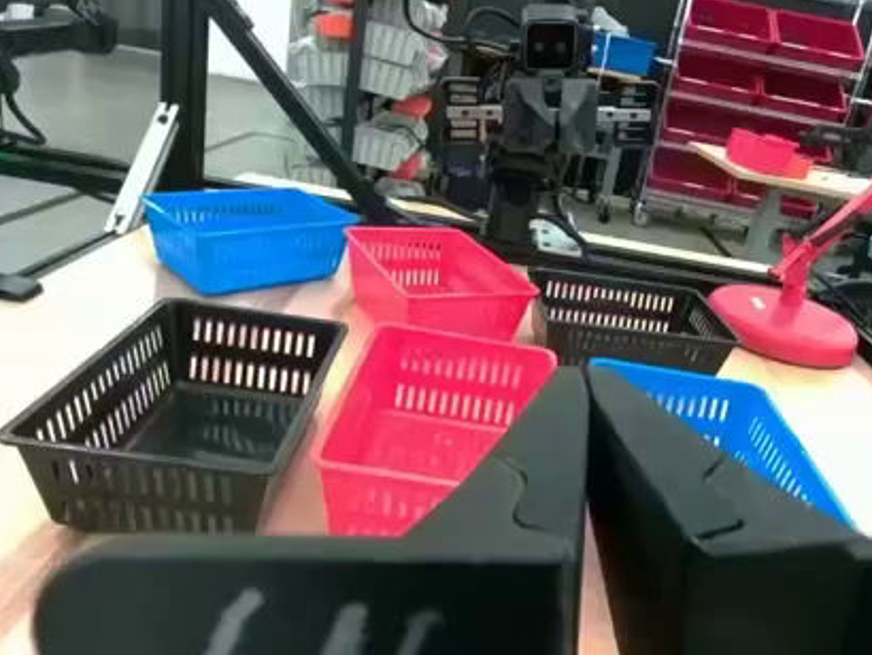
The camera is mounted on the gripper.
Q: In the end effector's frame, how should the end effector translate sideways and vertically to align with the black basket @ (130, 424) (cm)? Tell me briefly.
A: It's 21.2 cm to the left and 14.4 cm down.
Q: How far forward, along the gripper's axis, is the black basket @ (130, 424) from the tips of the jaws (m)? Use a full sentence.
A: The along-axis distance from the fingertips to the black basket @ (130, 424) works out to 0.212 m.
